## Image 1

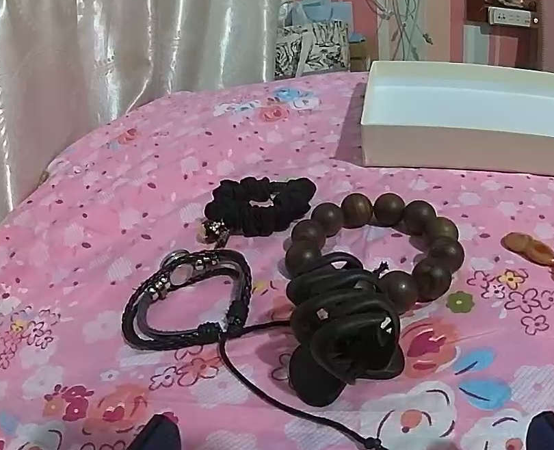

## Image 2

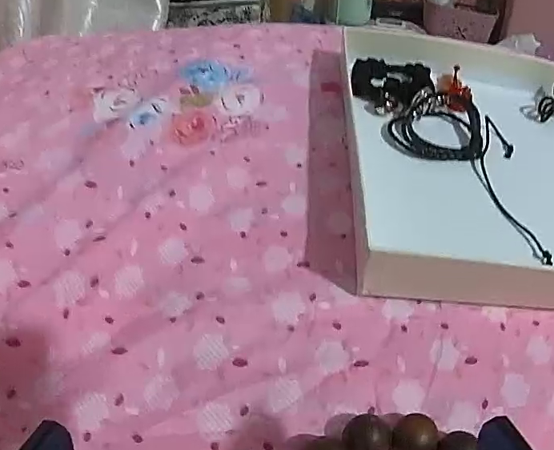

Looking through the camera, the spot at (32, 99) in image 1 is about 0.405 m away.
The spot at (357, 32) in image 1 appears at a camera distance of 1.317 m.
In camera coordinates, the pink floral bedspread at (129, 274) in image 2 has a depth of 0.229 m.
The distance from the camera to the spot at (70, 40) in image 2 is 0.432 m.
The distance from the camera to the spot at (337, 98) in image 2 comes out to 0.354 m.
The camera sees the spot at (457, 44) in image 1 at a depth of 1.251 m.
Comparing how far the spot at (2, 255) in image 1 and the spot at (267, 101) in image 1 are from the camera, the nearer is the spot at (2, 255) in image 1.
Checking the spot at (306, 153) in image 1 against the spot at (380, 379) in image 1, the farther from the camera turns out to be the spot at (306, 153) in image 1.
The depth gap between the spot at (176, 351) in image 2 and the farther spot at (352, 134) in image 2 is 0.076 m.
